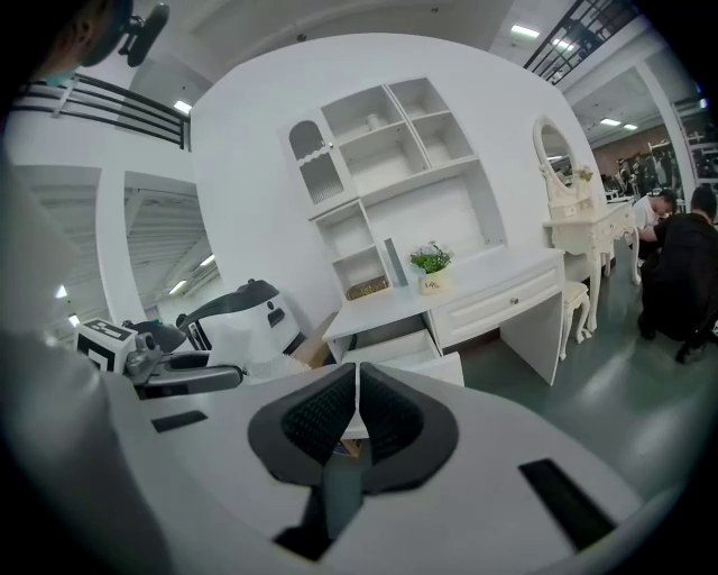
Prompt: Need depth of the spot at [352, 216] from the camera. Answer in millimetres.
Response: 1062

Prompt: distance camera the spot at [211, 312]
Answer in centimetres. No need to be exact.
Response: 68

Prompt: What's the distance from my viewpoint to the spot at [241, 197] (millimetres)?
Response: 1154

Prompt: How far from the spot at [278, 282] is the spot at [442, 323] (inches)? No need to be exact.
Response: 46

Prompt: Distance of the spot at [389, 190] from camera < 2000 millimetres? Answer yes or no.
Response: Yes

